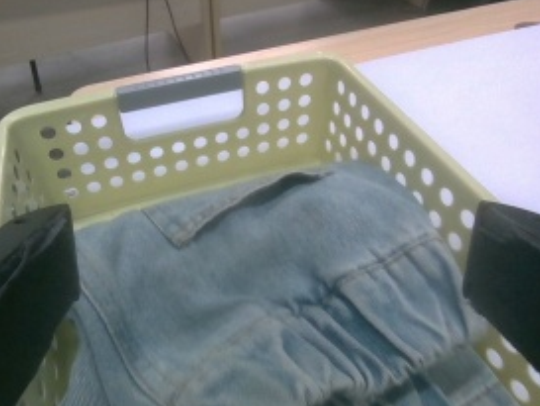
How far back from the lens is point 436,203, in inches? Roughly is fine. 9
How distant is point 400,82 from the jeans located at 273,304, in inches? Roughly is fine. 12
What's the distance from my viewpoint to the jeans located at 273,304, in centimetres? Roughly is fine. 19
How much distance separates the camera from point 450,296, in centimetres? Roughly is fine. 18
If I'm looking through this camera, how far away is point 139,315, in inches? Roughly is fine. 7
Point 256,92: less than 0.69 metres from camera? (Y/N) Y.
